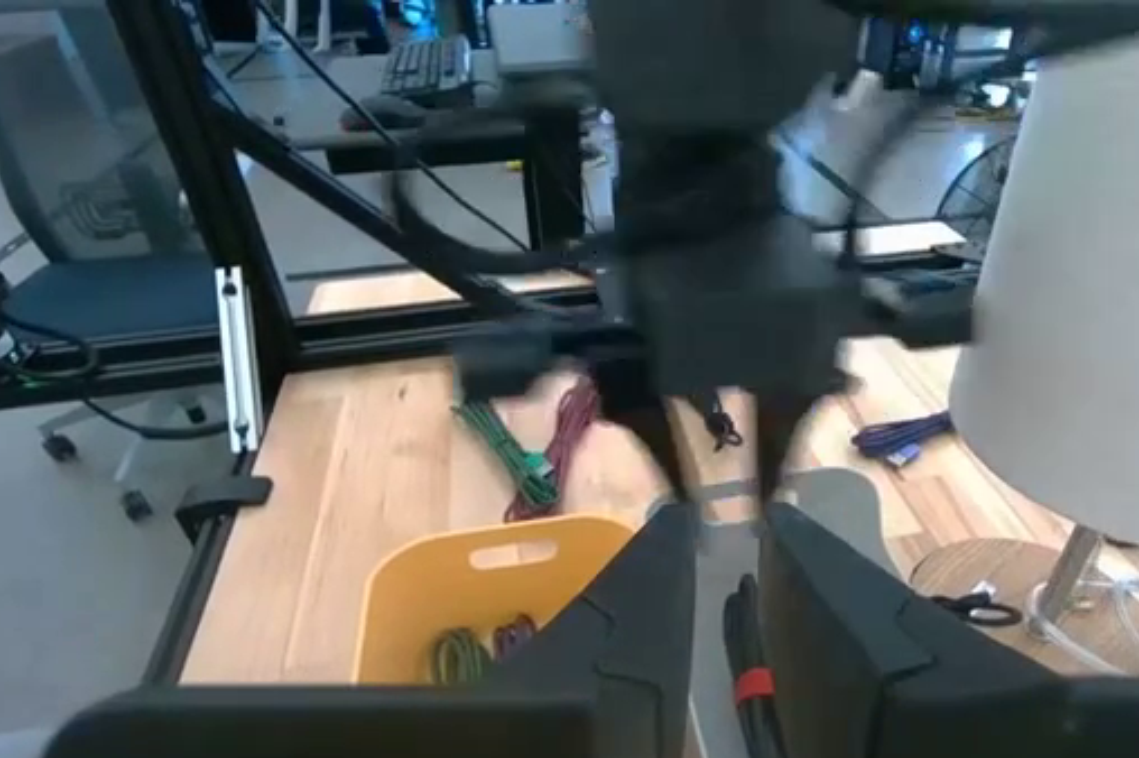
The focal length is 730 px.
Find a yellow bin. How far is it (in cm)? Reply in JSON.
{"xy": [471, 579], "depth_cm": 40.9}
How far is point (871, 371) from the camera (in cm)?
66.1
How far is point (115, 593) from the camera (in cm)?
151.1
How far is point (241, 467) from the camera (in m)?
0.568
